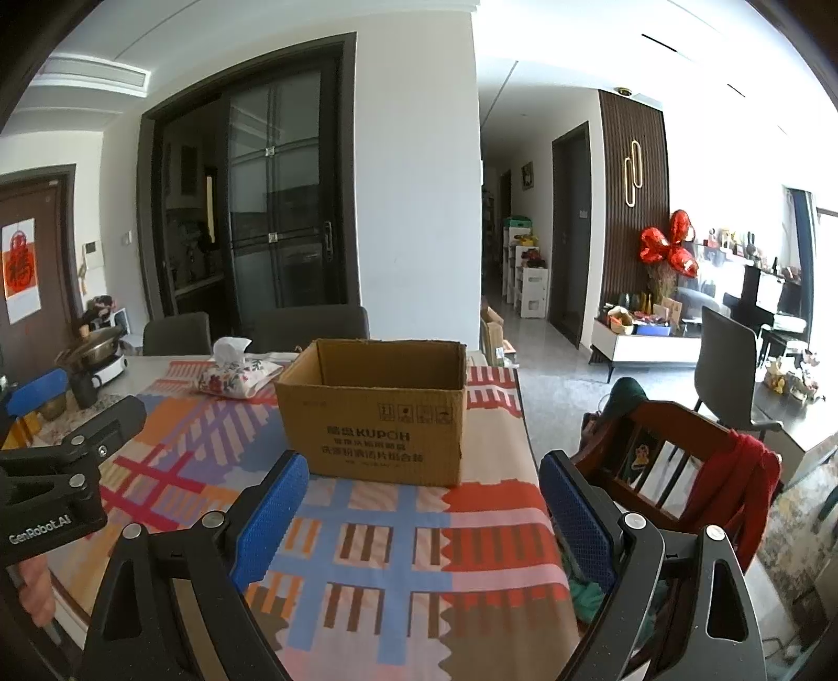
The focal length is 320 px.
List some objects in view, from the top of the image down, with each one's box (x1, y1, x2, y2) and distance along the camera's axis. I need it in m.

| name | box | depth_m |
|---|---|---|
| glass sliding door | [228, 60, 346, 334] | 1.570 |
| brown wooden door | [548, 122, 591, 347] | 2.877 |
| red balloon | [670, 210, 695, 244] | 1.828 |
| red balloon | [639, 227, 670, 265] | 1.898 |
| red balloon | [668, 246, 699, 278] | 1.746 |
| white storage shelf | [515, 267, 548, 318] | 3.516 |
| brown cardboard box | [661, 296, 682, 329] | 1.962 |
| dark gray chair | [248, 304, 369, 353] | 0.897 |
| brown cardboard box | [481, 306, 504, 366] | 1.623 |
| dark gray chair | [143, 312, 212, 356] | 0.948 |
| brown cardboard box | [274, 339, 466, 486] | 0.356 |
| wooden chair | [571, 401, 728, 531] | 0.526 |

